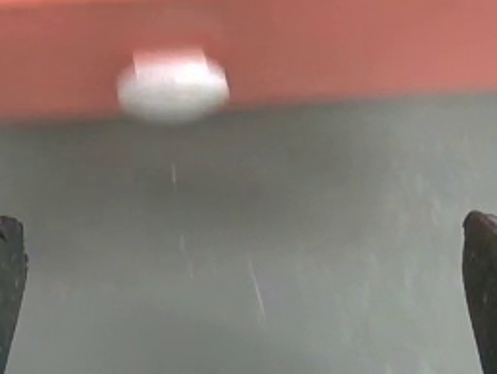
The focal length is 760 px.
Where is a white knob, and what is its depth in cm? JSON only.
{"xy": [168, 87], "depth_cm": 14.1}
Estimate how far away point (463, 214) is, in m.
0.251
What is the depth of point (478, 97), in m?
0.263
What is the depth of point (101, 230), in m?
0.244
